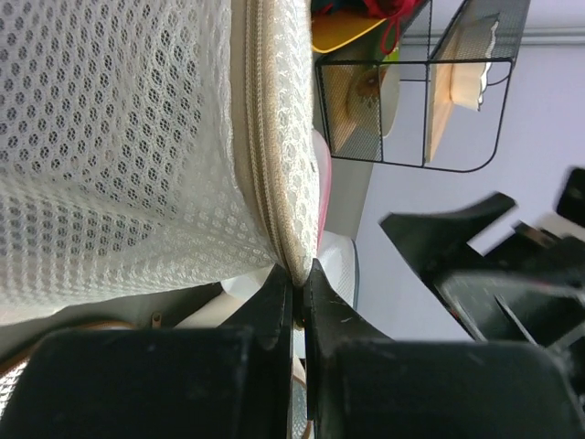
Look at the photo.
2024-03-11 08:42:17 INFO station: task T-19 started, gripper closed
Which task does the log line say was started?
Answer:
T-19
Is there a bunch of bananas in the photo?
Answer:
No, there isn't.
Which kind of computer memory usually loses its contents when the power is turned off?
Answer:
RAM
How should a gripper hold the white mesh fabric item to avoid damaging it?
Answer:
Grip it gently by its sturdy edge and avoid snagging or pulling hard on the mesh.
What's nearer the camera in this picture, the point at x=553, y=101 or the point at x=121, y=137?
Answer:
the point at x=121, y=137
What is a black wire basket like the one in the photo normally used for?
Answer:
Storing and organizing small items
